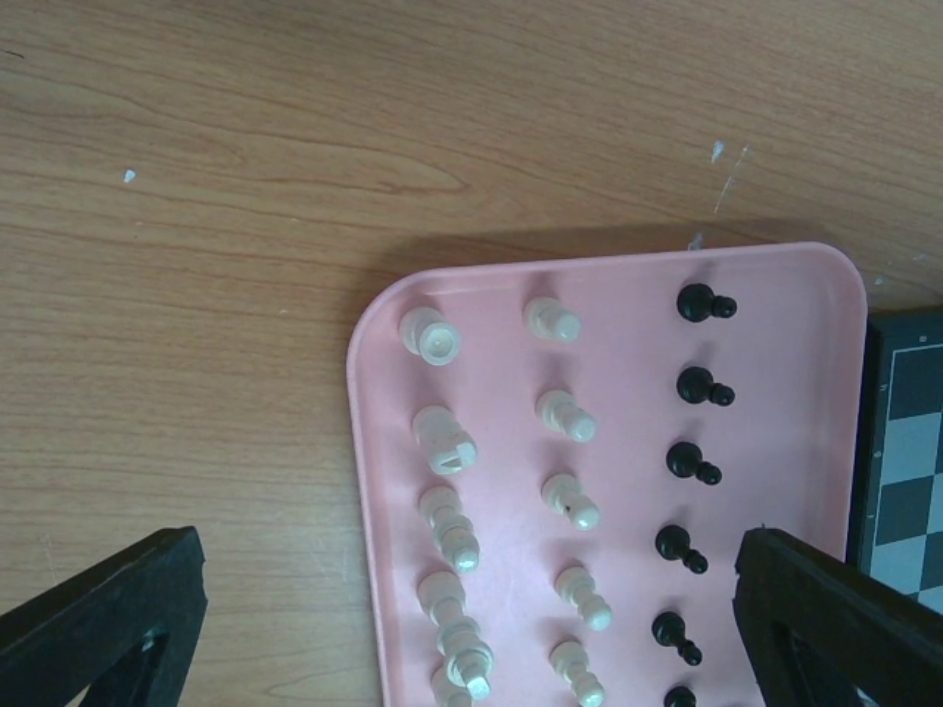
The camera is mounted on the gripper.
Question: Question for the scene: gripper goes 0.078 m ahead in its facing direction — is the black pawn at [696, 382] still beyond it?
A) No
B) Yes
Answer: B

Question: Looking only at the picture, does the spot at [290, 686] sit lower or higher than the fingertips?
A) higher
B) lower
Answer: B

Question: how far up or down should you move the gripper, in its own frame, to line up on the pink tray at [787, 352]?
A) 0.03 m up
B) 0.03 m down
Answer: B

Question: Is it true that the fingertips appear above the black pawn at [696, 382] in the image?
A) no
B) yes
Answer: A

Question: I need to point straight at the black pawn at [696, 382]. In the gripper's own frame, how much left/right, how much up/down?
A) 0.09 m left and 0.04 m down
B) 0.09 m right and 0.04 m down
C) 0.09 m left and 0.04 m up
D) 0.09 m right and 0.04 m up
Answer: B

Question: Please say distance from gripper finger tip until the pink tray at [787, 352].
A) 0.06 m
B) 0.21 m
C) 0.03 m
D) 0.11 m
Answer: B

